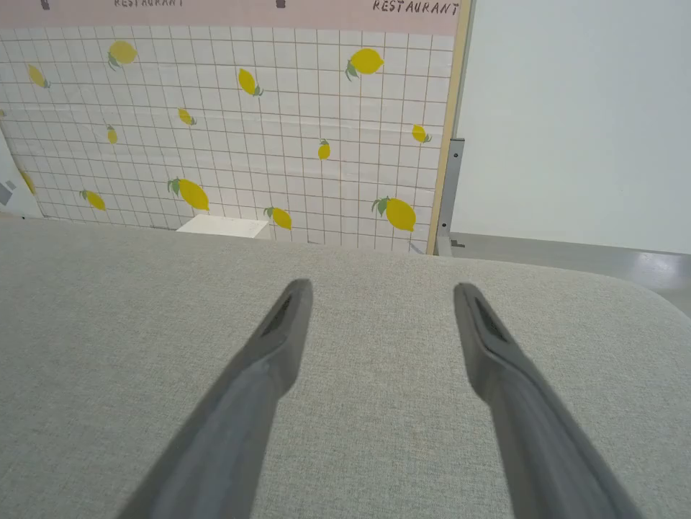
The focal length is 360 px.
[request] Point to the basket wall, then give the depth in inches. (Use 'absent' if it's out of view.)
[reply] absent
[request] Locate a plain white wall and estimate the distance from the camera (inches). (Use 'absent' if it's out of view.)
[reply] (630, 129), 34.0 in
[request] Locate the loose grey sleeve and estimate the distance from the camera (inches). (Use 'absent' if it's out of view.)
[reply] absent
